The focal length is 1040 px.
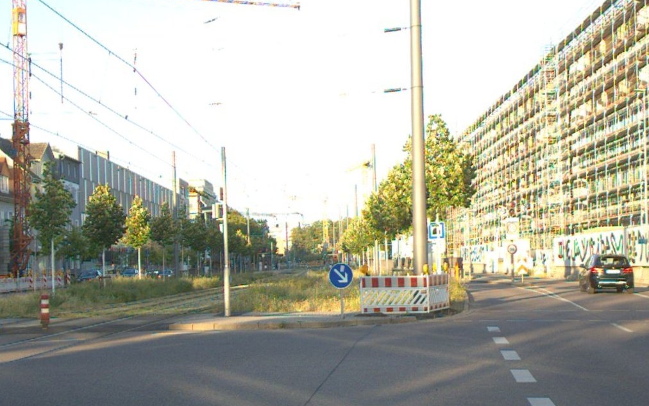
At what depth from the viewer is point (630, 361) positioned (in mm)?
15334

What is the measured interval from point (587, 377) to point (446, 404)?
319 centimetres

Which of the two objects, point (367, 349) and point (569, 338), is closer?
point (367, 349)

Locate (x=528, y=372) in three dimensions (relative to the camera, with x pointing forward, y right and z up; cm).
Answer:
(1392, 276, -218)

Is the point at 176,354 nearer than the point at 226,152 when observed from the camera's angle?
Yes

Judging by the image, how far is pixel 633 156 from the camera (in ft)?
253

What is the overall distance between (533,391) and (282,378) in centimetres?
346

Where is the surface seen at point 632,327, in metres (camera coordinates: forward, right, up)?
(22.43, 6.68, -2.58)

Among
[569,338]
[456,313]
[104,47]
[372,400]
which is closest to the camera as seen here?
[372,400]

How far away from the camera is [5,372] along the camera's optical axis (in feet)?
48.5

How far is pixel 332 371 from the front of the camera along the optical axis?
47.2ft

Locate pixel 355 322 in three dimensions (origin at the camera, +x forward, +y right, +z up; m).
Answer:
(24.77, 0.75, -2.74)

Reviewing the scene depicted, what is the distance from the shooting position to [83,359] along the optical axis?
54.9 ft

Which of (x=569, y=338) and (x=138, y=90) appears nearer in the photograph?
(x=569, y=338)

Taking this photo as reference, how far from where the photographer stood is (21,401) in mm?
11586

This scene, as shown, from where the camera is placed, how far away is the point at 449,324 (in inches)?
953

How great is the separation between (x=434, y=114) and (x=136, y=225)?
110ft

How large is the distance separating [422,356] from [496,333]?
475 cm

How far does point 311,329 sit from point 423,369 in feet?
27.8

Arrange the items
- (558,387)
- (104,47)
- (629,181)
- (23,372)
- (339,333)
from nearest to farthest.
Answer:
1. (558,387)
2. (23,372)
3. (339,333)
4. (104,47)
5. (629,181)

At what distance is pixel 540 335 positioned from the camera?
20453mm

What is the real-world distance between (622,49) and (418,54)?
5483 cm

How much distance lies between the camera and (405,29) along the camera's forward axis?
2848 centimetres
